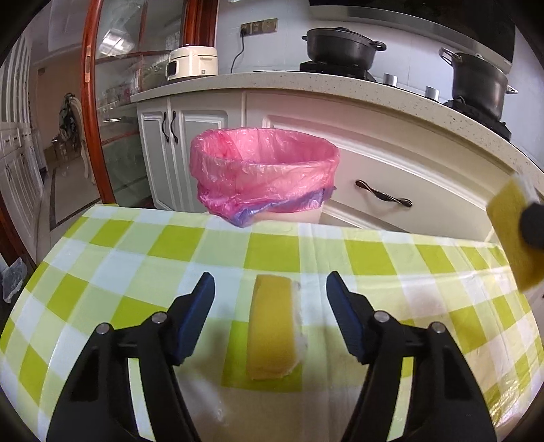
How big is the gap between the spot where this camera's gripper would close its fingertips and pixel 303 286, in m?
0.071

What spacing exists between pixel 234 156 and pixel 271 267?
294mm

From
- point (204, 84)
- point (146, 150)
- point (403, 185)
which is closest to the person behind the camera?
point (403, 185)

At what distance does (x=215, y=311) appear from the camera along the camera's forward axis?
6.38 inches

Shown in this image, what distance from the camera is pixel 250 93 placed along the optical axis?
0.439 metres

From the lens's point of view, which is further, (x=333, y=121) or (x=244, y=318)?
(x=333, y=121)

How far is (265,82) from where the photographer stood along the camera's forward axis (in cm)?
38.0

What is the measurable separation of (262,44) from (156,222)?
3.769 ft

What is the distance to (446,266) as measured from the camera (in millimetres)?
209

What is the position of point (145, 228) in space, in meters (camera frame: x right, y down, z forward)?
(-0.165, 0.006, 0.242)

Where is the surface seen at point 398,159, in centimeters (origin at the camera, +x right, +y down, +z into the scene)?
(24.5, -12.5, 33.7)

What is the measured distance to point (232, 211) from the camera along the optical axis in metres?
0.262

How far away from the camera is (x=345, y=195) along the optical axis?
440mm

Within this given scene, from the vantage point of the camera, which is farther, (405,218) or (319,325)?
(405,218)

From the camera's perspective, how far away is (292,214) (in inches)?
11.18

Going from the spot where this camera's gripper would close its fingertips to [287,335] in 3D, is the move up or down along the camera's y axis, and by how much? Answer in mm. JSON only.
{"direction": "down", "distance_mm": 26}

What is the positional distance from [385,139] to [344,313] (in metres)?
0.362

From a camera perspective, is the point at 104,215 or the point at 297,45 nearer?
the point at 104,215

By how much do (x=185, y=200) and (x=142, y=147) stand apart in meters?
0.430

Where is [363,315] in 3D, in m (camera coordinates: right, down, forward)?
(0.040, 0.039, 0.078)

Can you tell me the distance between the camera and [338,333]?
14.9cm

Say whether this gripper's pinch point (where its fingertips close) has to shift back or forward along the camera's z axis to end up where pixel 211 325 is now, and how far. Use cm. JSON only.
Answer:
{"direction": "forward", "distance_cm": 2.0}

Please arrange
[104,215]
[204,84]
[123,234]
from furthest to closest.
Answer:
[204,84], [104,215], [123,234]

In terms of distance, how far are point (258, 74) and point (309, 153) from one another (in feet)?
0.709

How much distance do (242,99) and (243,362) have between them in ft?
1.768

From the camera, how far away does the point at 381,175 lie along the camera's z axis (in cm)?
36.9

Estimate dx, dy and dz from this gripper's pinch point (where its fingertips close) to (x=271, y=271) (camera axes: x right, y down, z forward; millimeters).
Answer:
(0, 12, 71)
